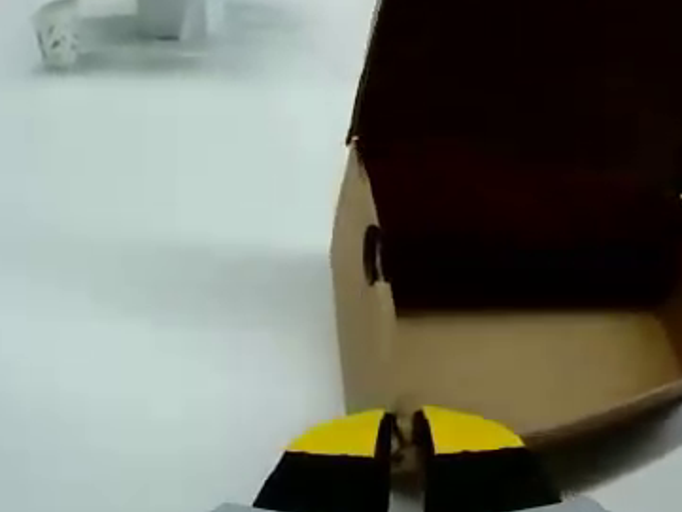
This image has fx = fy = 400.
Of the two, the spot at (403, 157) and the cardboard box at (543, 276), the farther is the cardboard box at (543, 276).
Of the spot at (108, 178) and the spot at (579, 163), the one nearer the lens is the spot at (579, 163).
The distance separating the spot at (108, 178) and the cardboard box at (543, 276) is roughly 34.3 cm.
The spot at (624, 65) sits 18.4 cm from the camera.
